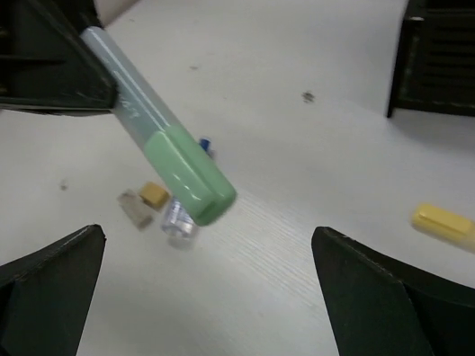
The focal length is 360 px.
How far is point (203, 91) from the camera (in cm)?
53.0
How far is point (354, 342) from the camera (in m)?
0.106
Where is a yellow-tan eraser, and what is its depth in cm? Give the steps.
Pixel: (153, 195)
Endpoints: (147, 204), (160, 186)
Size in the image = √((160 − 147)² + (204 − 186)²) = 22 px
True size ≈ 2.7 cm
Distance = focal length × true size / size in the image = 360 × 2.7 / 22 = 44.2 cm
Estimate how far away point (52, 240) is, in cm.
45.0
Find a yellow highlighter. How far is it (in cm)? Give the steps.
Pixel: (461, 231)
Endpoints: (452, 243), (463, 217)
Size in the image = √((463 − 452)² + (243 − 217)²) = 28 px
True size ≈ 2.5 cm
Distance = focal length × true size / size in the image = 360 × 2.5 / 28 = 32.1 cm
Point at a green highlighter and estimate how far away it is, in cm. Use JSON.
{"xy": [189, 173], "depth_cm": 14.4}
